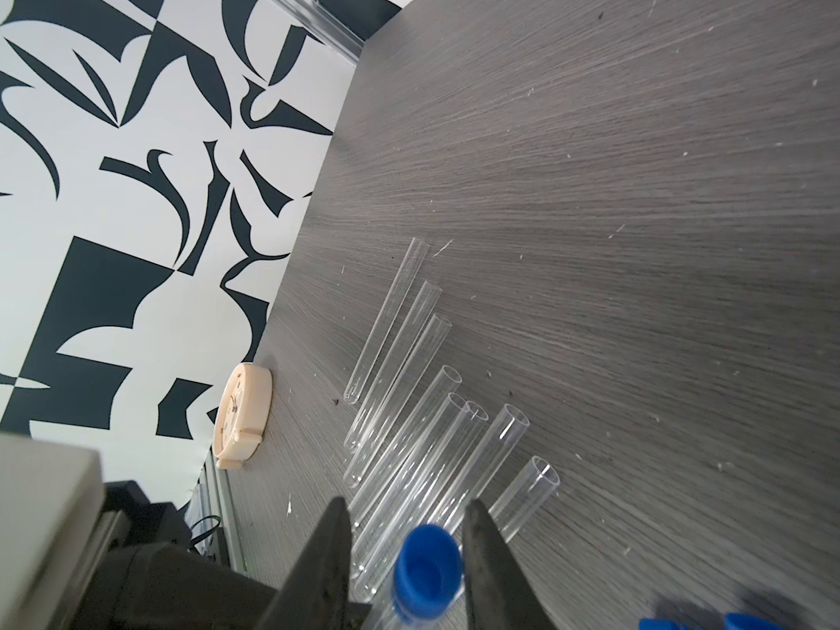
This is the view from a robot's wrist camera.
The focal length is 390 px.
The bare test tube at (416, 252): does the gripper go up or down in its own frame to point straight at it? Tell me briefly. Move down.
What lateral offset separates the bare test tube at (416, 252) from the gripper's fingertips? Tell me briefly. Should be 0.2 in to the left.
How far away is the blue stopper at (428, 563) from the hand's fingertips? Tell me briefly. 0.8 in in a straight line.
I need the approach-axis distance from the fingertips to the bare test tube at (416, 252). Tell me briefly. 10.6 in more.
